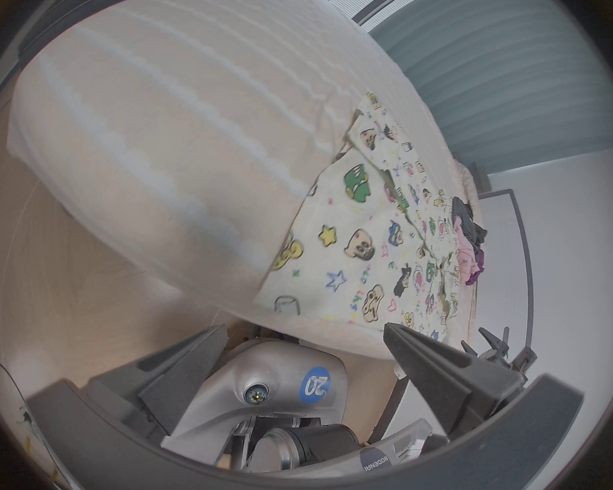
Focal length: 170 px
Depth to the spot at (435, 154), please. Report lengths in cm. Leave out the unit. 61.2
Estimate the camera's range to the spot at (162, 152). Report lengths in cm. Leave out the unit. 10.0
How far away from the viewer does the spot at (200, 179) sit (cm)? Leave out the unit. 11.8
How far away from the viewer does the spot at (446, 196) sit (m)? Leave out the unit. 0.593
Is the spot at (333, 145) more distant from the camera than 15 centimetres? Yes.
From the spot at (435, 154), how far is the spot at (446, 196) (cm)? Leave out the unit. 20.3
